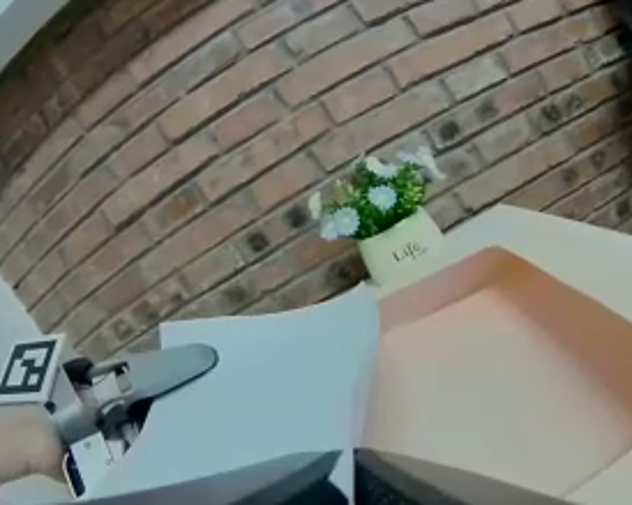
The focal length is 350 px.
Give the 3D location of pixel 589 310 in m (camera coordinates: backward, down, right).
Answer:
(-0.158, 0.030, 0.151)

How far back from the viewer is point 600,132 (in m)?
0.514

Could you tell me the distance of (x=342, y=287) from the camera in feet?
1.945

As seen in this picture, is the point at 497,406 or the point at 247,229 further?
the point at 247,229

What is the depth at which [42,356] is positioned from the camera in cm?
24.1

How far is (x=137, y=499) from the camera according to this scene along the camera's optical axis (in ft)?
0.215

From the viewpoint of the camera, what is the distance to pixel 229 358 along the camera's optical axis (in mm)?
289

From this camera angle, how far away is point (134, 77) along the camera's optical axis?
53.1 cm

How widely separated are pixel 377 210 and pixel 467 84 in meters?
0.278

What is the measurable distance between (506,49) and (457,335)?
50.5cm

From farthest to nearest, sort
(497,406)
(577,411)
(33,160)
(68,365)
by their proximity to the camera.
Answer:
(33,160) → (68,365) → (497,406) → (577,411)

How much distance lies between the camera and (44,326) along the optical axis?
0.631 m

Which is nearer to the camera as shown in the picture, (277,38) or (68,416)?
(68,416)

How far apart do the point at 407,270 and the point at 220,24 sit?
0.487 metres

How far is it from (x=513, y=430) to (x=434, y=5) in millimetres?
608

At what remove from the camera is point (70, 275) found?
0.605 m

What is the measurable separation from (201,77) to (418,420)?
568mm

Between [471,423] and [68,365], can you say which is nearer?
[471,423]

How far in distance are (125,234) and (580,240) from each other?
2.208 ft

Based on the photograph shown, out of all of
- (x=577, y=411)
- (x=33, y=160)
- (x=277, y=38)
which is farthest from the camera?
(x=33, y=160)

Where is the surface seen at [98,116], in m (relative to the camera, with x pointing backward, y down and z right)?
(-0.545, -0.238, -0.378)

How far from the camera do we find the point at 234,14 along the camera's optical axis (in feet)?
1.662

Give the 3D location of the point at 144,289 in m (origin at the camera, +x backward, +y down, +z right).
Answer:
(-0.605, 0.063, -0.313)
